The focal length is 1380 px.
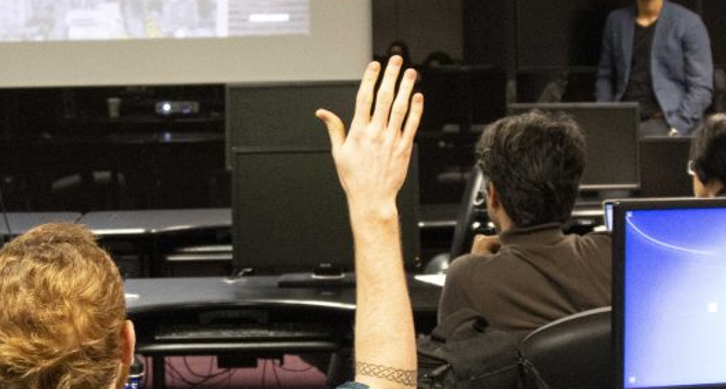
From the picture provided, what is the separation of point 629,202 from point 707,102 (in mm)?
4666

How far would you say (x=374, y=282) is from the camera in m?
1.64

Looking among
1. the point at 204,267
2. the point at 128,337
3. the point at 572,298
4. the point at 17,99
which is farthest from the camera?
the point at 17,99

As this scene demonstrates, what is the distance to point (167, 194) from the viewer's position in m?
7.48

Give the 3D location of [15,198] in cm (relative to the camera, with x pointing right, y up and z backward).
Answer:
(-187, -2, -741)

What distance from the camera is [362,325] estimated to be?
165 centimetres

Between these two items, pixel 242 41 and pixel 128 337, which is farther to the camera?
pixel 242 41

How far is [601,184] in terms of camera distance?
539 centimetres

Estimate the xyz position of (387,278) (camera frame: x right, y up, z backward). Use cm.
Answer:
(3, -10, -164)

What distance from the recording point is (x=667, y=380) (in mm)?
2429

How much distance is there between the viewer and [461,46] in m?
7.44

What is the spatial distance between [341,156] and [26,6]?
6.05 m

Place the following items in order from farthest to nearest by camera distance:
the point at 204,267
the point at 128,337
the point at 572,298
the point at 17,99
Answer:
the point at 17,99 → the point at 204,267 → the point at 572,298 → the point at 128,337

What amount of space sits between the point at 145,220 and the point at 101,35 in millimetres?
2163

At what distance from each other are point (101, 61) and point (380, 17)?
1.51 m

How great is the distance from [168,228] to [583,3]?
9.95ft

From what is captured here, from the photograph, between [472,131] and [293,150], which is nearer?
[293,150]

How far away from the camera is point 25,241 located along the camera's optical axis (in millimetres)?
1500

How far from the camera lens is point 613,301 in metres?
2.38

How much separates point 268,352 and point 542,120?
131 cm

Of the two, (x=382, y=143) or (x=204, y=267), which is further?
(x=204, y=267)

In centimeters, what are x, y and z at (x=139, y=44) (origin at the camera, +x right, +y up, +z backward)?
(-120, 80, -739)

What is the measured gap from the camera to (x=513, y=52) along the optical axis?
24.0 ft
